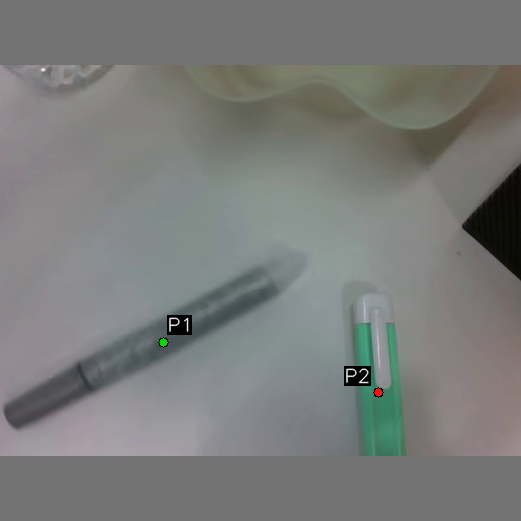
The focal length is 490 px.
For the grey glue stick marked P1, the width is 0.015m.
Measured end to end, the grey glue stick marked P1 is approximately 0.136m.
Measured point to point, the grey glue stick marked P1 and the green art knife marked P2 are 0.088m apart.
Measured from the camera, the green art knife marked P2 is 0.189m away.
